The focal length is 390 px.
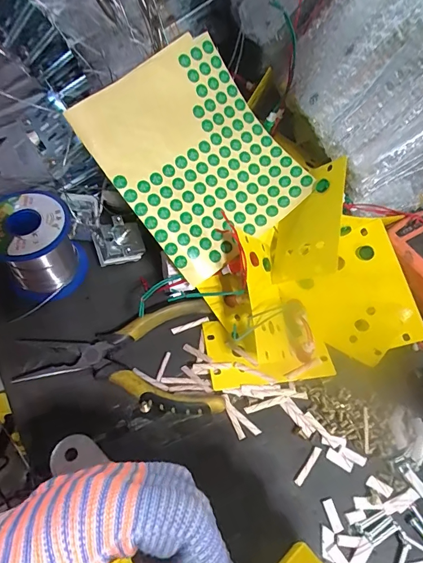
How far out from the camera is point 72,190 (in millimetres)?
348

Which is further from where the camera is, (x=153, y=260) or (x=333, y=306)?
(x=153, y=260)

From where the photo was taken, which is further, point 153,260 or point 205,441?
point 153,260

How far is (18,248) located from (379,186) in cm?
29.4

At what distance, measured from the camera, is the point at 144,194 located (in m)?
0.290

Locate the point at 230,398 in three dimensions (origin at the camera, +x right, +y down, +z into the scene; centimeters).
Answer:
(1.4, 8.5, 28.7)

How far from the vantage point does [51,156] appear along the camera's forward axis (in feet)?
1.071

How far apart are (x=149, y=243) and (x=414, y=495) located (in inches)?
11.18

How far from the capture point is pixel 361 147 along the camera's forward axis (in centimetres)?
31.4

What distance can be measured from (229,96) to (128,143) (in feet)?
0.314

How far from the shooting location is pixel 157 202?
0.292 m

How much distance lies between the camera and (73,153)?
32.6 cm

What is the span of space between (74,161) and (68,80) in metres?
0.157

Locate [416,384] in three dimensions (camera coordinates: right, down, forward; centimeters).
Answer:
(15.3, 7.7, 29.4)

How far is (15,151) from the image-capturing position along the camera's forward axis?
341mm

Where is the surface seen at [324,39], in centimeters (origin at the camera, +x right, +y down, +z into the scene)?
(8.6, -18.4, 29.9)

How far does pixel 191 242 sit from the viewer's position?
29.7 cm

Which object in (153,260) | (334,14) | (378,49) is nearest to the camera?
(378,49)

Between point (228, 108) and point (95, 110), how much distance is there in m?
0.107

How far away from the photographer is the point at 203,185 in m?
0.308

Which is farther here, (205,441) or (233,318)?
(233,318)

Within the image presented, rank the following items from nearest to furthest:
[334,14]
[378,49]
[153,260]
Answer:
[378,49] < [334,14] < [153,260]

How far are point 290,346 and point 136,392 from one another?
122 mm
